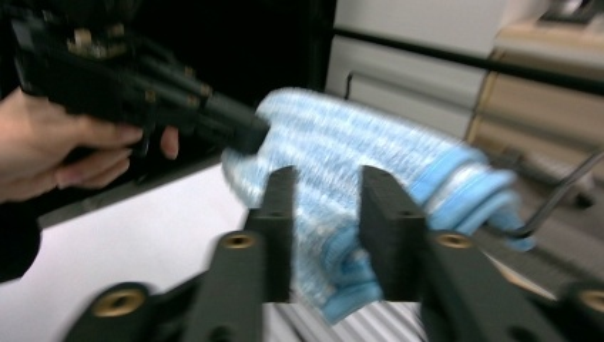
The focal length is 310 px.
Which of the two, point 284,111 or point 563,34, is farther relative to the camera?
point 563,34

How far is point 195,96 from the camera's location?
0.196 metres

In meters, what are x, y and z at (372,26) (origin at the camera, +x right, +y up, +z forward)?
(0.342, 0.694, 1.483)

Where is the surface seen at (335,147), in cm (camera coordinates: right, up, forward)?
(1.7, 1.2, 15.9)

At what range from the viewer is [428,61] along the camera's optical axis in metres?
1.342

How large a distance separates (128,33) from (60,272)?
1.294 feet

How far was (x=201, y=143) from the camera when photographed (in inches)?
66.22

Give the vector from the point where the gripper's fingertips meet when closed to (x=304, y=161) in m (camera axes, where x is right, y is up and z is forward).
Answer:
(-0.007, 0.011, 0.053)

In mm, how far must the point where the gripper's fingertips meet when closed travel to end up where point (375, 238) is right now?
34

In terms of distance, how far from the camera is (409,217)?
7.2 centimetres

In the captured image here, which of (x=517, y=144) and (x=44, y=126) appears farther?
(x=517, y=144)

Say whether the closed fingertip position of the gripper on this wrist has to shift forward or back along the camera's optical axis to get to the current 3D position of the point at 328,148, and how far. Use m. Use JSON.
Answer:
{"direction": "forward", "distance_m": 0.049}

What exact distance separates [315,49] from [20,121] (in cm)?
146.9

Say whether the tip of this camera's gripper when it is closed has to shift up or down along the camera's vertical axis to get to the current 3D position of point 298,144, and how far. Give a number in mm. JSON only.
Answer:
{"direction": "up", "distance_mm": 21}

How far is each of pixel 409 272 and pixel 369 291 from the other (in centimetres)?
6.1

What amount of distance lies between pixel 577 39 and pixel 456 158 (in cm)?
123.9

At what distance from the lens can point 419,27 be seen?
1.313 metres

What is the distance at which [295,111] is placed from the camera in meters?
0.192

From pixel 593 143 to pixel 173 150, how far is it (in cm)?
137.8

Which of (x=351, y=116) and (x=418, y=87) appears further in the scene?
(x=418, y=87)

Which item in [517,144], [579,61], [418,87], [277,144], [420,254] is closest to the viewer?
[420,254]

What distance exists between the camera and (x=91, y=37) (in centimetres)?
16.5

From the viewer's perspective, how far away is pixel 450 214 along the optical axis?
4.58 inches

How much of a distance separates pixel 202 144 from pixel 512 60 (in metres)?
1.447

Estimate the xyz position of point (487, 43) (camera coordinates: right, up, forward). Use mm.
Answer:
(693, 473, 1143)

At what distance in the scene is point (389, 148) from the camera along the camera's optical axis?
0.143 meters

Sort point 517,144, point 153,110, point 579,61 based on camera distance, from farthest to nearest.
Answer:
1. point 517,144
2. point 579,61
3. point 153,110
